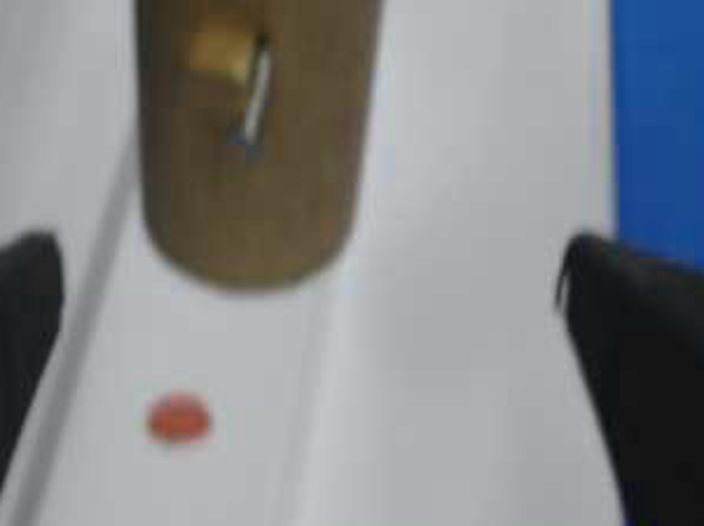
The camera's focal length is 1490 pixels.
Compute the depth of the spot at pixel (214, 347) in camera coordinates. No need to be exact. Reply in plain English. -> Estimated at 39 centimeters.
Judging by depth only, is the spot at pixel (314, 29) nearer to the viewer than the spot at pixel (146, 330)? Reply YES or NO. -> YES
The raised white strip @ (185, 478) is how far from the camera? No need to be exact. Reply in plain English. -> Looks like 37 centimeters.
is the camera less than 20 centimeters away from the spot at pixel (412, 515)
Reply YES or NO. -> NO
How far does the camera sit from the spot at pixel (8, 232)? No need to be exact. Reply in plain English. -> Looks like 45 centimeters.
Compute the depth of the spot at pixel (464, 272) in camera coordinates. No need to be exact. Reply in plain English. -> Maybe 43 centimeters.
The spot at pixel (511, 482) is how far from the camera? No need to be exact. Reply in plain English. -> 38 centimeters or so.
What is the Euclidean distance between the spot at pixel (146, 330) and the raised white strip @ (185, 478)? No need to be exact. Reply in plain English. -> Approximately 5 centimeters.
